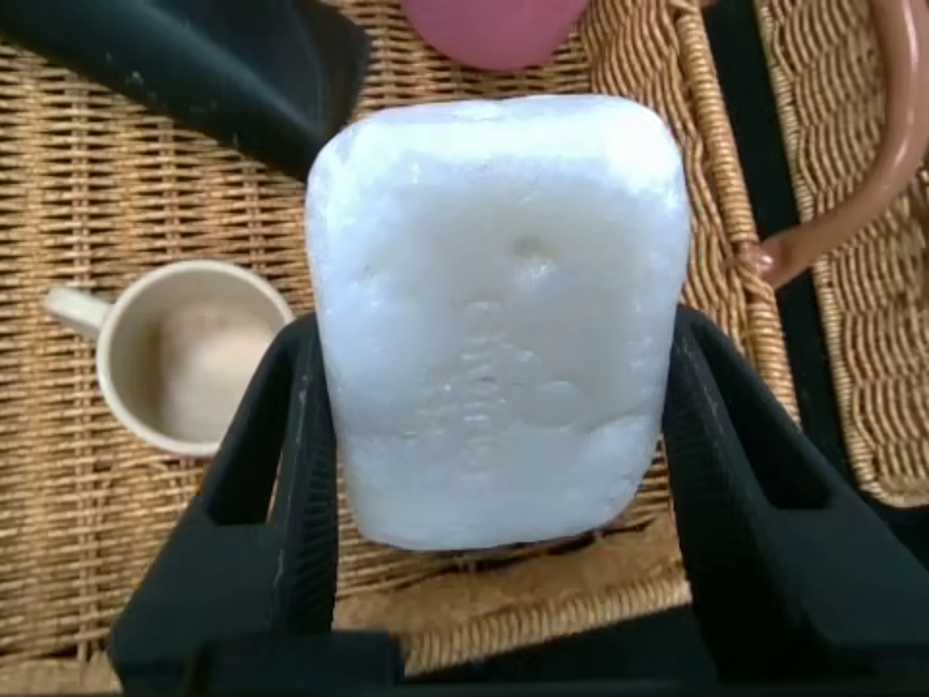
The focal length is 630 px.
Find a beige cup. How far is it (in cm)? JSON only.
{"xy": [190, 326], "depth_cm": 20.0}
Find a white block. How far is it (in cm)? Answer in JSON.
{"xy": [496, 210], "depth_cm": 8.7}
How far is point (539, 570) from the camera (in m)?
0.210
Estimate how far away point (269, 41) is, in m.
0.192
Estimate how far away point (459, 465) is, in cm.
10.7
